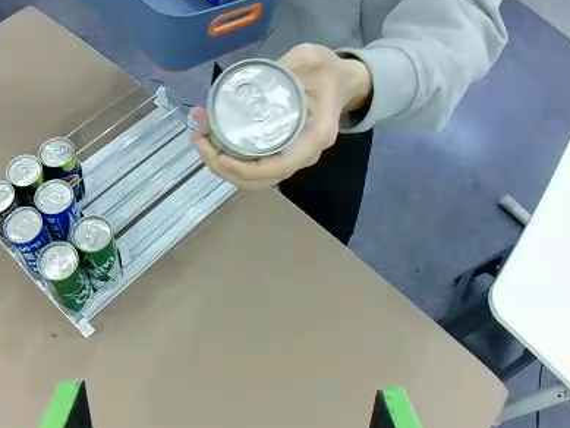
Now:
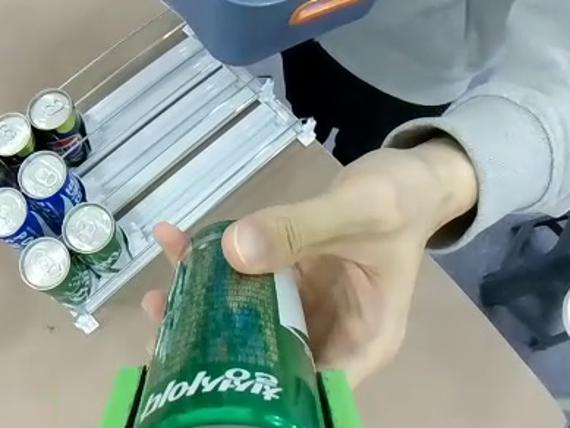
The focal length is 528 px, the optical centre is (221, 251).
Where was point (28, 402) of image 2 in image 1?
[34, 399]
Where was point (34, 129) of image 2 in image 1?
[44, 167]
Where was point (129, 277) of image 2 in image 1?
[120, 290]
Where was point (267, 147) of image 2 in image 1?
[226, 186]
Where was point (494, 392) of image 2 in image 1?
[437, 368]
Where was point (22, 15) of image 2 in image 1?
[21, 90]
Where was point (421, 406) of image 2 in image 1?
[373, 383]
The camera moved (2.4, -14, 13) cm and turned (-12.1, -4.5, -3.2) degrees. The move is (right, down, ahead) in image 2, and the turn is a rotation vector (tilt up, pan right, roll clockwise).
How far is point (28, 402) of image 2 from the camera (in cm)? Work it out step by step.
Same point in image 1: (34, 399)
Lens distortion: too large to triangulate
Depth: about 59.5 cm
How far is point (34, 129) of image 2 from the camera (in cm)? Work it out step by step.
Same point in image 1: (44, 167)
Lens distortion: too large to triangulate
Depth: about 55.0 cm
